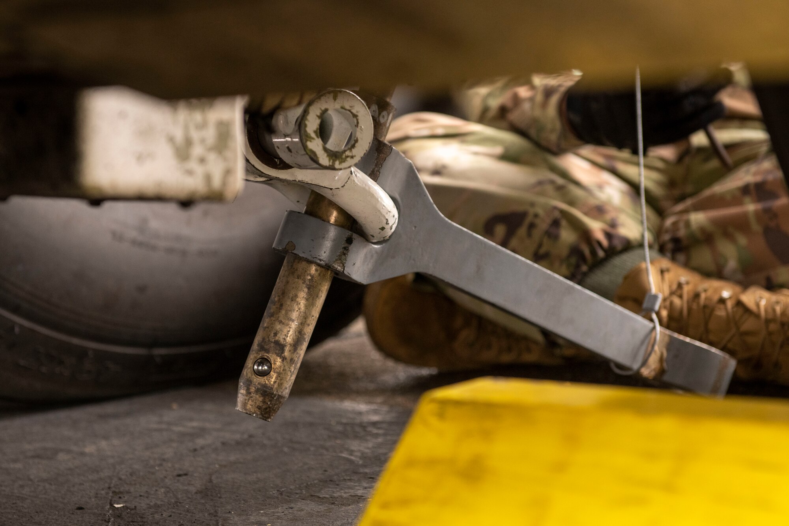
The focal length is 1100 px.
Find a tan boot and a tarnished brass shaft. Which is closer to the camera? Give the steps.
Tan boot: at (444, 331), depth ≈ 113.0 cm
Tarnished brass shaft: at (300, 298), depth ≈ 64.4 cm
Comparison: 64.4 < 113.0
Answer: tarnished brass shaft
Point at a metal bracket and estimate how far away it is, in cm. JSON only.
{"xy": [498, 281], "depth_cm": 70.1}
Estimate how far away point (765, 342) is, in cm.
93.4
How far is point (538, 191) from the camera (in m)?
1.063
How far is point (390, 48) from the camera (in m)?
0.414
